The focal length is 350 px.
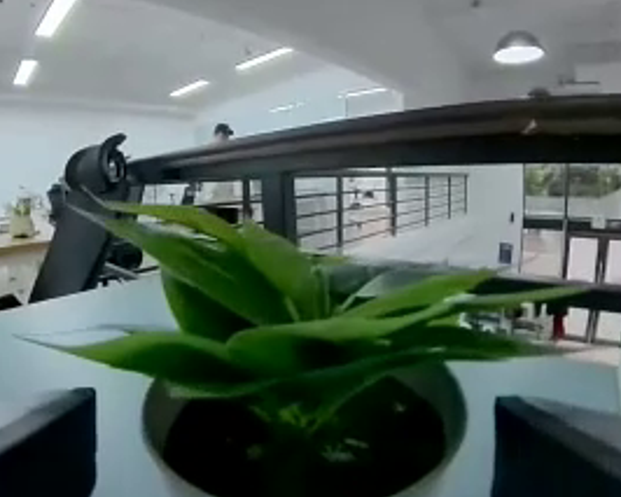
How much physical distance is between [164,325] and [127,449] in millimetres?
211

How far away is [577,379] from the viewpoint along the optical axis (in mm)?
263

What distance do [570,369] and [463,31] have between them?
20.011 feet

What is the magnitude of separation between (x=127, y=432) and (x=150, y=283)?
38.8 cm

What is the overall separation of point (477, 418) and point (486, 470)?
5.2 cm

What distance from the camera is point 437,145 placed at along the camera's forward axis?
17.88 inches

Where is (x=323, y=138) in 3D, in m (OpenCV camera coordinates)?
(0.022, -0.180, 0.564)

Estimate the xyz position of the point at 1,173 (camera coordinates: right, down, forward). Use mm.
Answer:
(-5881, -1386, 5235)

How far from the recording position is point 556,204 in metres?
6.526

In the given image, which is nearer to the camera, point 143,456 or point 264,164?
point 143,456

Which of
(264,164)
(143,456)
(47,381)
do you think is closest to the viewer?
(143,456)

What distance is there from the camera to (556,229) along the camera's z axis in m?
6.636

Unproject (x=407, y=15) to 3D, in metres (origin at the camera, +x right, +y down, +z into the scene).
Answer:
(1.355, -3.132, 4.171)

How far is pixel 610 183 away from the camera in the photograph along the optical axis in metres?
5.788

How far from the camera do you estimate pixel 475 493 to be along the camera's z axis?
0.549ft

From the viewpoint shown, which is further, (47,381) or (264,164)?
(264,164)

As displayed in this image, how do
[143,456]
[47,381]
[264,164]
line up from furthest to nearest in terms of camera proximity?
[264,164], [47,381], [143,456]

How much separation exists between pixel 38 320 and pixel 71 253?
1.887 ft

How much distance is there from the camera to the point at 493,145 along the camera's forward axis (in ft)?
1.356

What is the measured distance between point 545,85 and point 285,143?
687.0 cm

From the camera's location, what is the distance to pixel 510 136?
1.292 feet

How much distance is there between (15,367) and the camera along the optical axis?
0.916 feet
